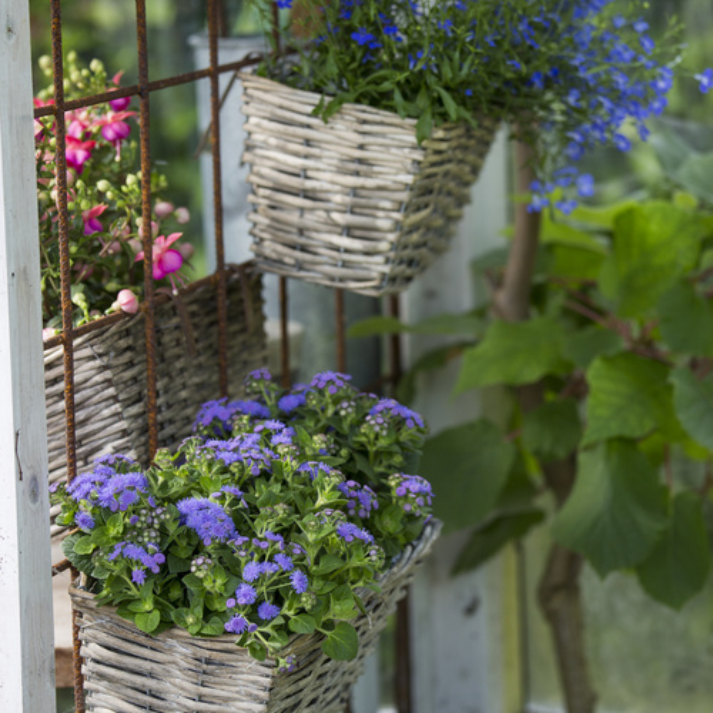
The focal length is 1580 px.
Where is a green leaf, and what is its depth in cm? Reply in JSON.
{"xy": [613, 508], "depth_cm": 174.8}
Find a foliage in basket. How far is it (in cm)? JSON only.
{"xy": [254, 518], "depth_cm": 127.8}
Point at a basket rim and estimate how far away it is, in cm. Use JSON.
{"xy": [157, 303], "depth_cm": 143.0}
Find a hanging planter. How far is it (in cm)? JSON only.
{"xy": [173, 368], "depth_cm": 147.3}
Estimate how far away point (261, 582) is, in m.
1.216
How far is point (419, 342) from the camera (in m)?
2.155
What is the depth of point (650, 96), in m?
1.554
